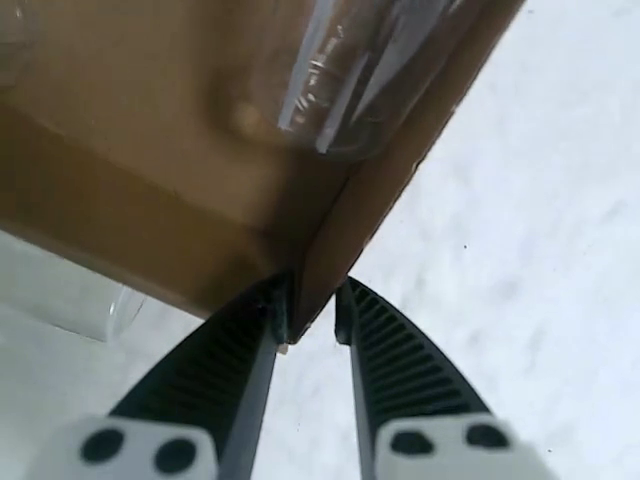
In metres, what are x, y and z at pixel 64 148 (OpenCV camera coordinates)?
(-0.090, -0.031, 0.154)

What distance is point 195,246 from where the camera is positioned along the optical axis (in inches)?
6.13

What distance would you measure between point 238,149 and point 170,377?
0.088 meters

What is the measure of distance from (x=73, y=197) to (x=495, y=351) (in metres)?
0.165

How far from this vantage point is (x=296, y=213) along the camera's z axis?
0.539 ft

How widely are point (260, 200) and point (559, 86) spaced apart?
0.108m

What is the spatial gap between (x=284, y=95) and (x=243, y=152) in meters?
0.025

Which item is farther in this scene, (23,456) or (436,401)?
(23,456)

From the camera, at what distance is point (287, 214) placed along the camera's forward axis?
0.165m

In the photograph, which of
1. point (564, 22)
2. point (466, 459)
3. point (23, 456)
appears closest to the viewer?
point (466, 459)

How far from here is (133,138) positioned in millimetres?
157

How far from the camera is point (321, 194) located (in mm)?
160

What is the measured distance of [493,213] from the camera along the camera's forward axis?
0.536 feet

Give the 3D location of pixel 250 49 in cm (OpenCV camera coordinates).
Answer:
(-2.5, -6.0, 14.3)

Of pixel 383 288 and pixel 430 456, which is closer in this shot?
pixel 430 456

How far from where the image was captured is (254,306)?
121 mm

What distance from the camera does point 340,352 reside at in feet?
0.608
